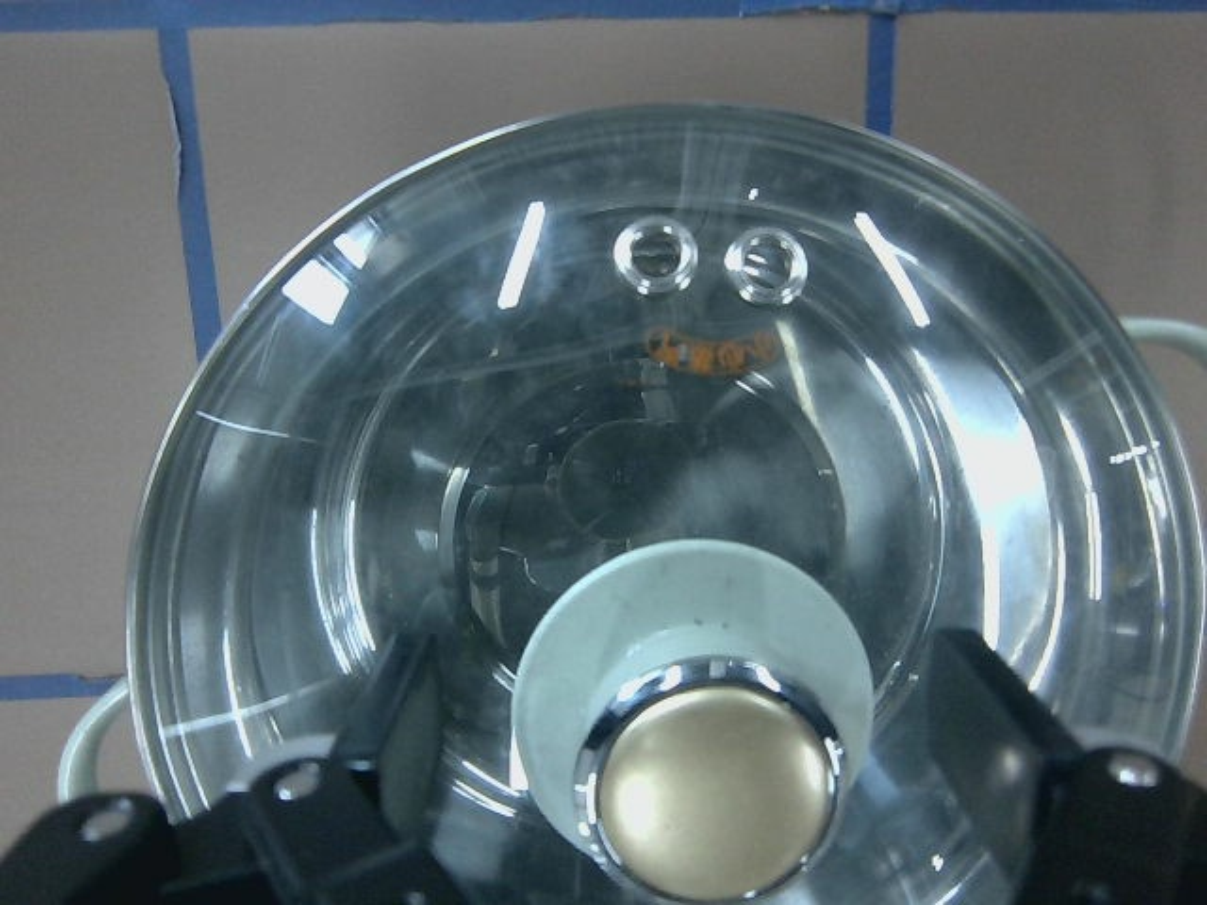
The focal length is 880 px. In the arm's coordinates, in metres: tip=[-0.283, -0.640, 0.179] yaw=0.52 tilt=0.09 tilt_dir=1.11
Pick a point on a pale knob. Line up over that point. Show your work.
Pale knob: pixel (708, 766)
Going straight down, the gripper lands at: (682, 663)
Error right in the image: about 0.001 m
Error up in the image: about -0.008 m
Image right, in the arm's axes = (cos(yaw), sin(yaw)) = (cos(0.52), sin(0.52)) = (0.868, 0.497)
Image up, in the arm's axes = (-sin(yaw), cos(yaw)) = (-0.497, 0.868)
Move = error right * image right + error up * image up = 0.001 * (0.868, 0.497) + (-0.008) * (-0.497, 0.868) = (0.005, -0.006) m
Target = tip + move = (-0.283, -0.640) + (0.005, -0.006) = (-0.278, -0.646) m
Length of the move = sqrt(0.005^2 + (-0.006)^2) = 0.008 m
Lined up already (within 0.02 m)? 0.008 < 0.02, so yes
